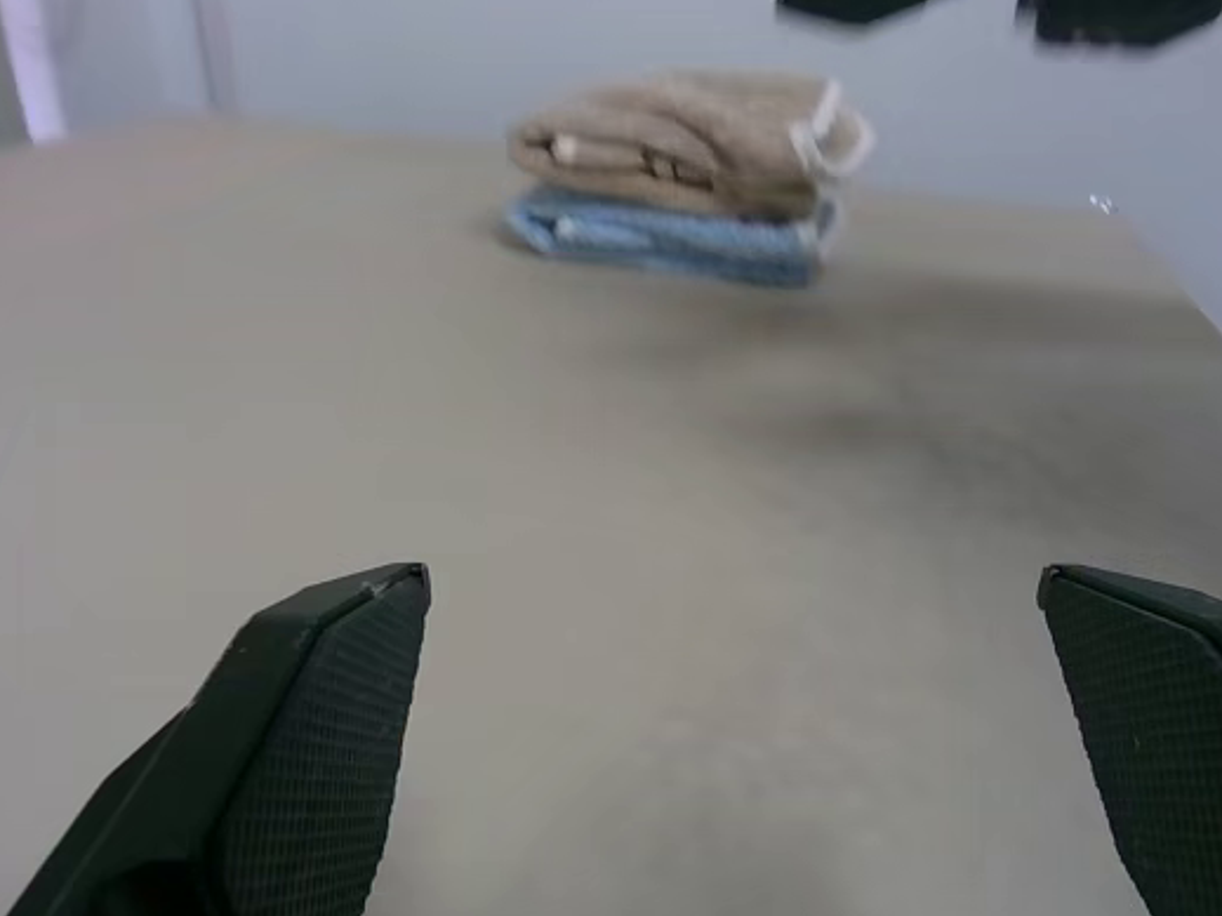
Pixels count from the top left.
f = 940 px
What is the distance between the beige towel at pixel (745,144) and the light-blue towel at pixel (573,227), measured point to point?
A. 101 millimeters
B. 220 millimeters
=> A.
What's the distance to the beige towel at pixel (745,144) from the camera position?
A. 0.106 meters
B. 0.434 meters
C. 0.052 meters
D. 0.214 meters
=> B.
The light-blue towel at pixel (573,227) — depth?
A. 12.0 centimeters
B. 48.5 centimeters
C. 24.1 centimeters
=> B.
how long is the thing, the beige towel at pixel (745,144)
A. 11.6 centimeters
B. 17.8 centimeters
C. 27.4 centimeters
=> B.
